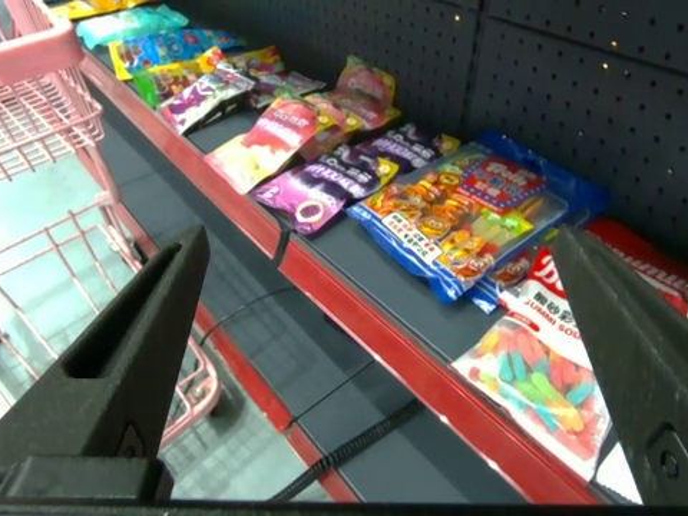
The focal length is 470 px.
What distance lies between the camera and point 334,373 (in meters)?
0.89

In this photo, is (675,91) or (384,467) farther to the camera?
(384,467)

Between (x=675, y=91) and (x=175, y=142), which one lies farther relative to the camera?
(x=175, y=142)

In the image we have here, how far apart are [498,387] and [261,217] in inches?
13.07

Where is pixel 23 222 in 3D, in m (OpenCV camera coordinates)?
(-0.951, -0.104, 1.403)

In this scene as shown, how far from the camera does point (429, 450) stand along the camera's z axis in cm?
76.7

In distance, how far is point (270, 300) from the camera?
3.301 ft

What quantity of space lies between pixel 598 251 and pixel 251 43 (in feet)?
3.28

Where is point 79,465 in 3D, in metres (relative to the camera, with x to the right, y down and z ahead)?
(-0.036, 0.029, 0.065)

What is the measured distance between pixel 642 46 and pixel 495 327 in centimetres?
30.3

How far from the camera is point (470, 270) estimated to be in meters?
0.44

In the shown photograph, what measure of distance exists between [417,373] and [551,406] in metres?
0.12

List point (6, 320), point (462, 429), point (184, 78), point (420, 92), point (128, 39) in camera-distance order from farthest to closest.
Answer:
1. point (6, 320)
2. point (128, 39)
3. point (184, 78)
4. point (420, 92)
5. point (462, 429)

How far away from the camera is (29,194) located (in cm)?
149.3

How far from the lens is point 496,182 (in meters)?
0.52

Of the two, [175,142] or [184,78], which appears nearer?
[175,142]

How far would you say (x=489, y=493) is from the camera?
716mm

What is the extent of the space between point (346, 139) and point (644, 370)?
0.61 meters

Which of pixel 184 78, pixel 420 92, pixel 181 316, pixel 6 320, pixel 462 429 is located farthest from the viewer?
pixel 6 320

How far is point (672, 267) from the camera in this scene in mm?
483

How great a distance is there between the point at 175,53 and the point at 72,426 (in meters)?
0.94

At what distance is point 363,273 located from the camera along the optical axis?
49.2 cm

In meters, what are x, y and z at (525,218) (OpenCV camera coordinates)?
(0.186, -0.040, 0.484)
